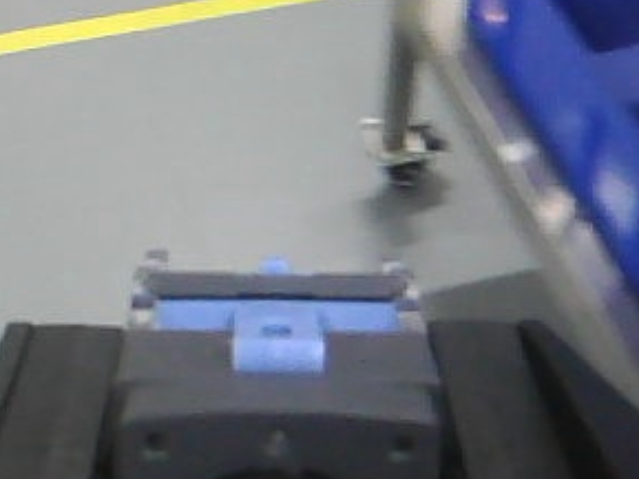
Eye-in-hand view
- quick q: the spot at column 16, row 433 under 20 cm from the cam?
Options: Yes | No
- Yes
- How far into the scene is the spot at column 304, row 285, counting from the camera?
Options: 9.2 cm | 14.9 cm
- 14.9 cm
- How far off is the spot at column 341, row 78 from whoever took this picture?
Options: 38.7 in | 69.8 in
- 69.8 in
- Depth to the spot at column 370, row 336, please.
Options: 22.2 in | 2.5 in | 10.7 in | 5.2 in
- 5.2 in
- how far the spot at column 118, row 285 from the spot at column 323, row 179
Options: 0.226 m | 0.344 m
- 0.344 m
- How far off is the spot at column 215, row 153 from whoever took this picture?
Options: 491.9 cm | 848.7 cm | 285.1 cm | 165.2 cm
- 165.2 cm
